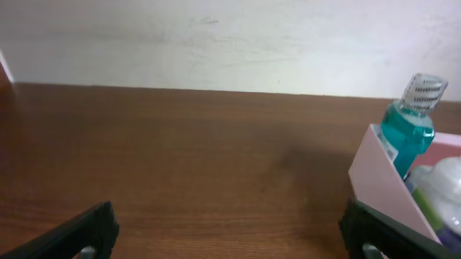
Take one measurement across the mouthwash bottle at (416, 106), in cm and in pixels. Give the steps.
Real span: about 10.4 cm
Opposite edges: (393, 163), (430, 75)
Span in the image = sqrt((430 - 393)^2 + (163 - 75)^2) = 95 px
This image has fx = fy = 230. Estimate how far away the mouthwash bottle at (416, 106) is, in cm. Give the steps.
Depth = focal length * real span / span in the image = 230 * 10.4 / 95 = 25.2 cm
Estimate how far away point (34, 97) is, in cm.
54.9
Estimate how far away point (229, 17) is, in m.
0.536
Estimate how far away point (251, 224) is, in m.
0.290
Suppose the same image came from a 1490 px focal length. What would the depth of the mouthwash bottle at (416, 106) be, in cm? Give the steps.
Depth = focal length * real span / span in the image = 1490 * 10.4 / 95 = 163.1 cm
